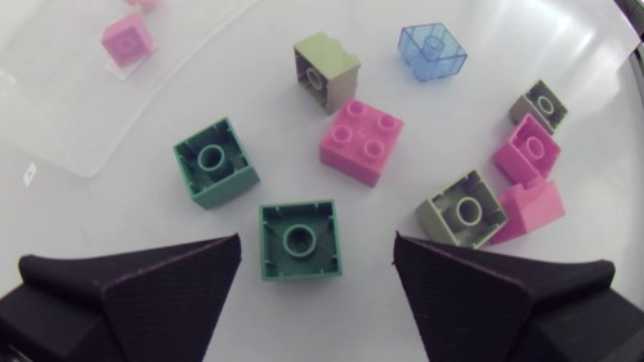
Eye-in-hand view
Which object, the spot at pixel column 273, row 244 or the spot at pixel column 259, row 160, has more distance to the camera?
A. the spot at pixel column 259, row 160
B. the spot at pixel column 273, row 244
A
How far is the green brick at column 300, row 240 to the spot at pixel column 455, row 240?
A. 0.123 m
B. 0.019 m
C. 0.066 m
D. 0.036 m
C
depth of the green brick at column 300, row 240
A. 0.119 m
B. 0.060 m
A
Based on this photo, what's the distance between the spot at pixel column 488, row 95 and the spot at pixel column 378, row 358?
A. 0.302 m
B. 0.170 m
B
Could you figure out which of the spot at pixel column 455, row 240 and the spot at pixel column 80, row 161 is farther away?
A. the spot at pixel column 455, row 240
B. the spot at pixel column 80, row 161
B
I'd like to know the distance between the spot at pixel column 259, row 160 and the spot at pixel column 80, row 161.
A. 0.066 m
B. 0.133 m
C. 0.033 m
B
